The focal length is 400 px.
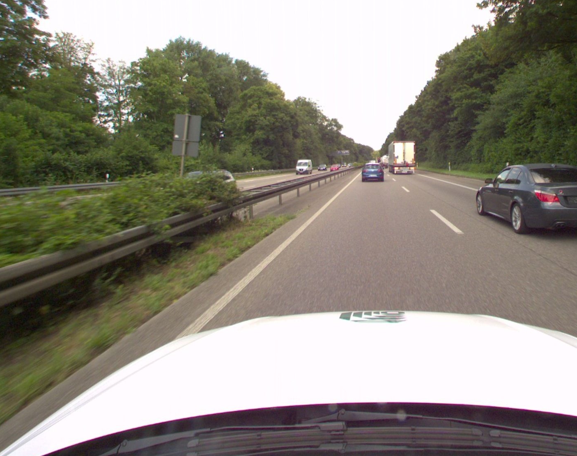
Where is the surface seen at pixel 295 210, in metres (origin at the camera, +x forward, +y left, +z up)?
(13.25, -0.34, 0.58)

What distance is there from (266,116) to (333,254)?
6896 centimetres

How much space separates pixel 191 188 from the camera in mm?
8130

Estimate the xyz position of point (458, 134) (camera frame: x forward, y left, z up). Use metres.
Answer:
(45.95, -21.43, 11.27)

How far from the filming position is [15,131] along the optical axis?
4088 centimetres

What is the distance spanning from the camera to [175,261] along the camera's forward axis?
674 centimetres

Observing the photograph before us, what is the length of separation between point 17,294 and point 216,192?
574 cm

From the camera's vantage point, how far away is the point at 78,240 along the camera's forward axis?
4.60 meters

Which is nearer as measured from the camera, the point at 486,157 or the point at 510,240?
the point at 510,240

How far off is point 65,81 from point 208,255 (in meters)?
51.9

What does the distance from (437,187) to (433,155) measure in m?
57.9

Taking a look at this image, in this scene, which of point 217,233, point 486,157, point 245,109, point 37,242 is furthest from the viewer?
point 245,109

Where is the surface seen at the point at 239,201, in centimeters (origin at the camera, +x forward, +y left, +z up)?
(968, 105, 64)

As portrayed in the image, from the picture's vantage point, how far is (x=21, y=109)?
140ft

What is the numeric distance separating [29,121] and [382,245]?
4492cm

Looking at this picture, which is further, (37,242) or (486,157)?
(486,157)

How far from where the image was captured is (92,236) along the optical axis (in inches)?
188

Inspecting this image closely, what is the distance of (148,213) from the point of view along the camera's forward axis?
20.9 feet

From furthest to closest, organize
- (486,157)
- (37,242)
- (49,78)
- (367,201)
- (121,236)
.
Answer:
(49,78) > (486,157) > (367,201) > (121,236) > (37,242)

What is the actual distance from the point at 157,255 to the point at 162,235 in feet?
4.74

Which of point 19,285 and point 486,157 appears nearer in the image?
point 19,285

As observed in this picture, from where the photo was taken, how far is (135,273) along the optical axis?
612 cm

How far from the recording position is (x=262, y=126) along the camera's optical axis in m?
69.9
